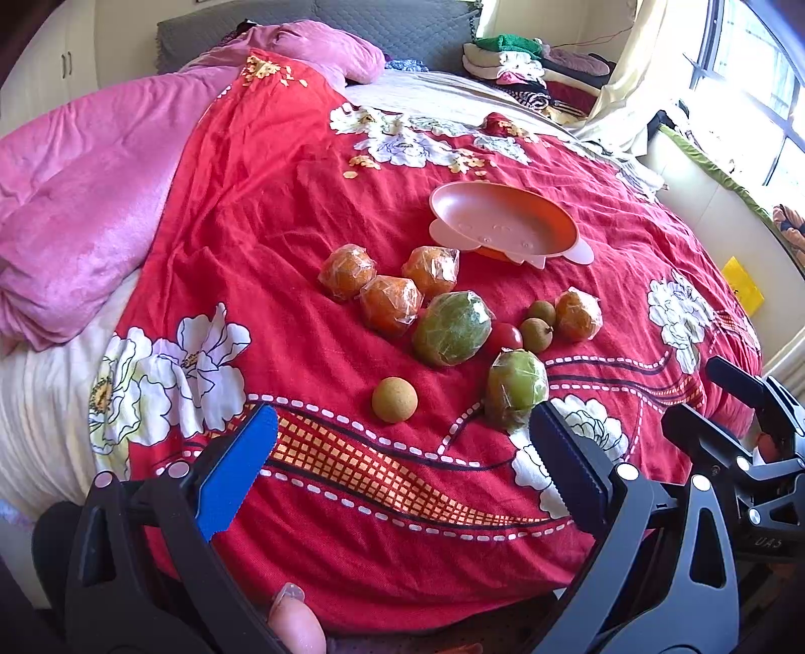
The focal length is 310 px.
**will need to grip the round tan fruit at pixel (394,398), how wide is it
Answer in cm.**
2.6

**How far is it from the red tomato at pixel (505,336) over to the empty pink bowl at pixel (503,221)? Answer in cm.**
16.1

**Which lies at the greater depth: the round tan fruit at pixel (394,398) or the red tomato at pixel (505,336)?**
red tomato

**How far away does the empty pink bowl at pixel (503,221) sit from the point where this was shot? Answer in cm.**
31.1

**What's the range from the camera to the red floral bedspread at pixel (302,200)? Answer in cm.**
29.2

